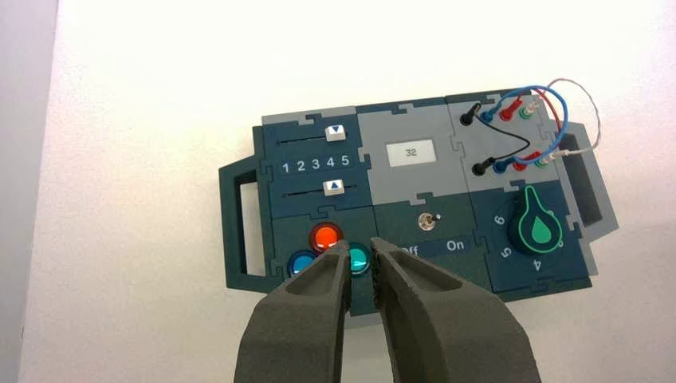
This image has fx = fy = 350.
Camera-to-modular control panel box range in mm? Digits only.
350
